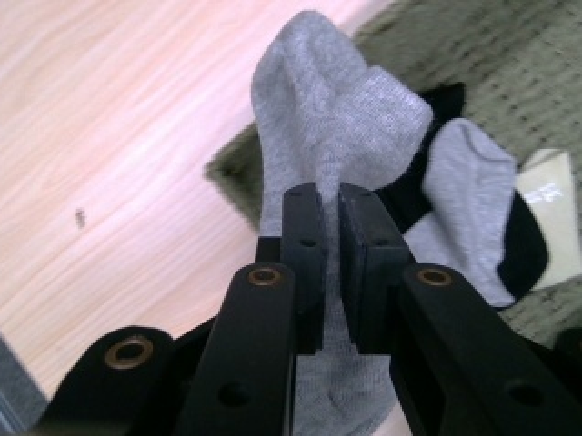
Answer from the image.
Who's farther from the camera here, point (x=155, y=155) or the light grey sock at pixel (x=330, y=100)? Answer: Looks like point (x=155, y=155).
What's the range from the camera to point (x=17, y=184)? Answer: I'd say 32.4 centimeters.
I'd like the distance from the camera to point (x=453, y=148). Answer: Looks like 24.7 centimeters.
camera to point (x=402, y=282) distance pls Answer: It's 7.5 centimeters away.
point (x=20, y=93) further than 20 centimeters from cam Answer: yep
